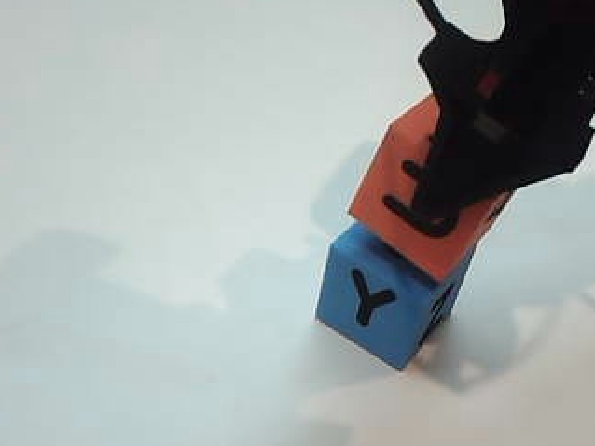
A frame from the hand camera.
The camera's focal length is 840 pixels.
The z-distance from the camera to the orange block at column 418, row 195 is 32.0 cm.
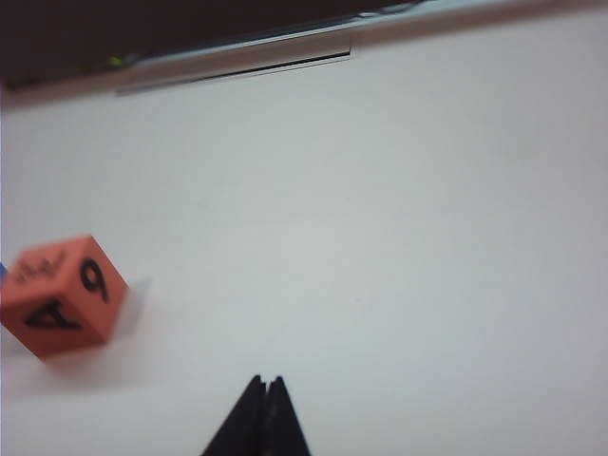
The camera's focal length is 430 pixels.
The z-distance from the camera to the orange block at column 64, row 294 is 25.0 cm.
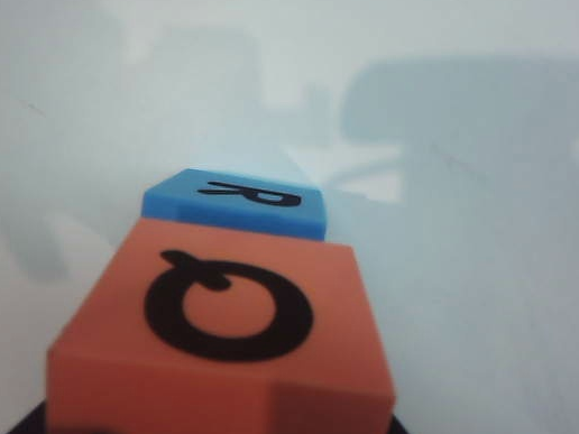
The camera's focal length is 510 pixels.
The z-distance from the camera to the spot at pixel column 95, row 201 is 18.6 cm.
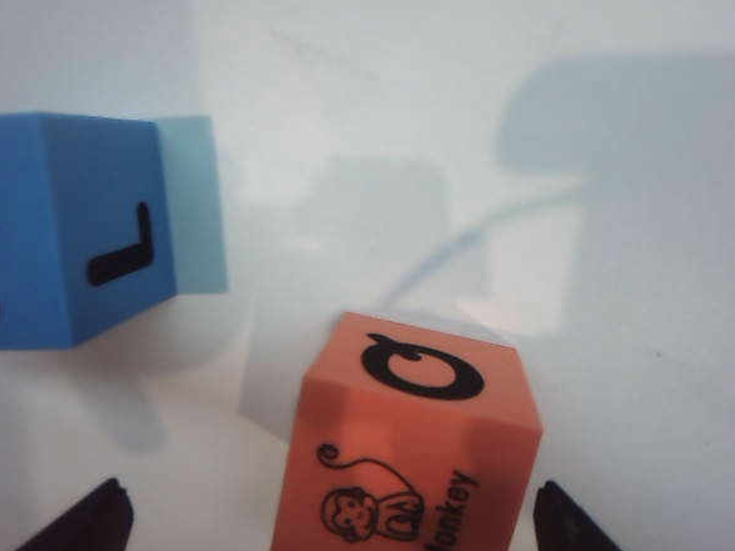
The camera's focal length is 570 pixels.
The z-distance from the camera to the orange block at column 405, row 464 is 11.9 cm.
